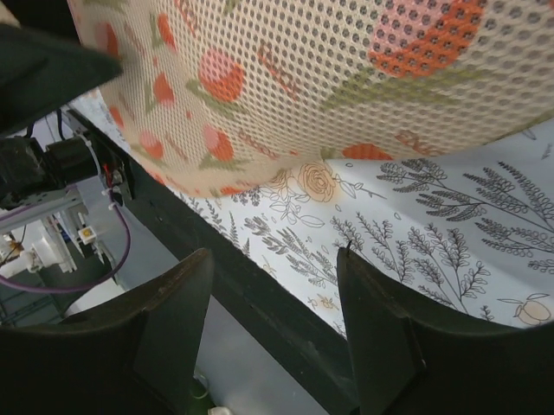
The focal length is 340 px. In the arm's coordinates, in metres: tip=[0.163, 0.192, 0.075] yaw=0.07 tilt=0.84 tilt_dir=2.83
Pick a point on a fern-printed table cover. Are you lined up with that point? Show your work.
Fern-printed table cover: pixel (456, 226)
Going straight down, the gripper lands at: (358, 201)
Offset right in the picture ≈ 0.051 m
Offset up in the picture ≈ 0.008 m (measured parallel to the ground, though from here the point appears below the landing spot)
Picture right, in the arm's axes = (cos(yaw), sin(yaw)) = (cos(0.07), sin(0.07)) = (0.998, 0.070)
Picture up, in the arm's axes = (-sin(yaw), cos(yaw)) = (-0.070, 0.998)
Move = offset right * picture right + offset up * picture up = 0.051 * (0.998, 0.070) + 0.008 * (-0.070, 0.998) = (0.050, 0.012) m
Target = tip + move = (0.163, 0.192) + (0.050, 0.012) = (0.213, 0.204) m
Distance to move = sqrt(0.050^2 + 0.012^2) = 0.051 m
Lined up (within 0.02 m)? 0.051 >= 0.02, so no
